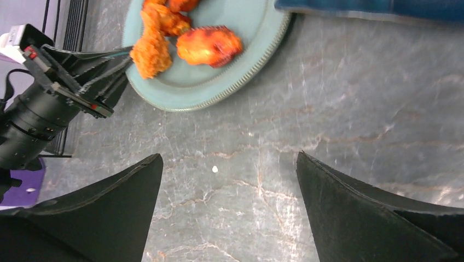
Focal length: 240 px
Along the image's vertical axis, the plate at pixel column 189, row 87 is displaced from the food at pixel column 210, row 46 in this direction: down.
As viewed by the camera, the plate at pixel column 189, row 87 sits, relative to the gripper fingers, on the left.
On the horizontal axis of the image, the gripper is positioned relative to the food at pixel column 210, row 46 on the right.
